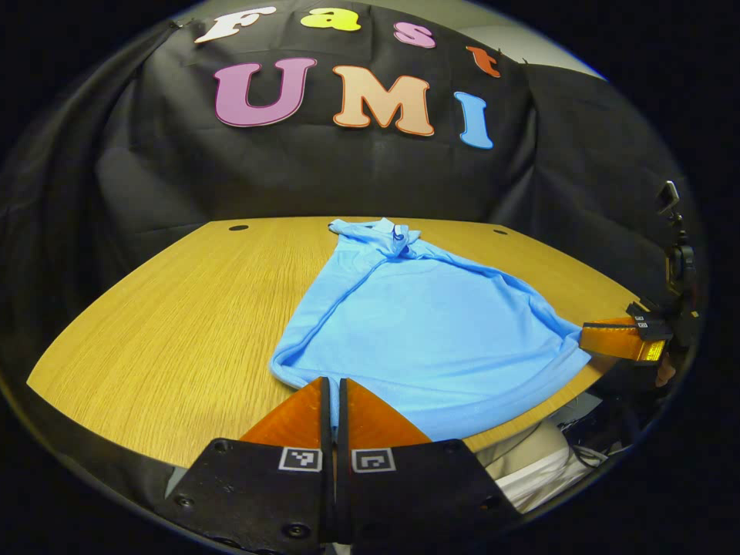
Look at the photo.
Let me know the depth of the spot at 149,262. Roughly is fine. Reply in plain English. 0.33 meters, roughly.
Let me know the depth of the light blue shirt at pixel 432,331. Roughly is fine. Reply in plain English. 0.24 meters, roughly.
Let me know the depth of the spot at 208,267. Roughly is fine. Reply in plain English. 0.34 meters, roughly.
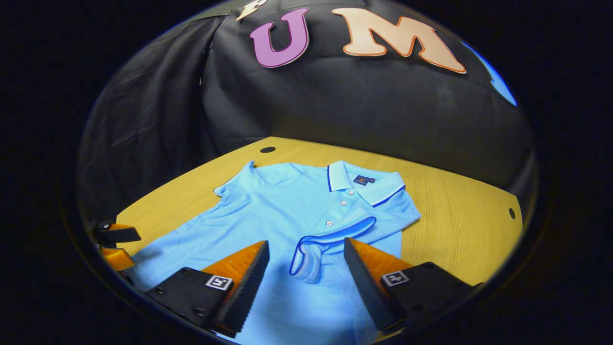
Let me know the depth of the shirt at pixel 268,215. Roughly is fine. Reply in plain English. 0.23 meters, roughly.
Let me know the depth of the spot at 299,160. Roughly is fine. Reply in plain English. 0.43 meters, roughly.
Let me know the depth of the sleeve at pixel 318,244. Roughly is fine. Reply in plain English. 0.16 meters, roughly.
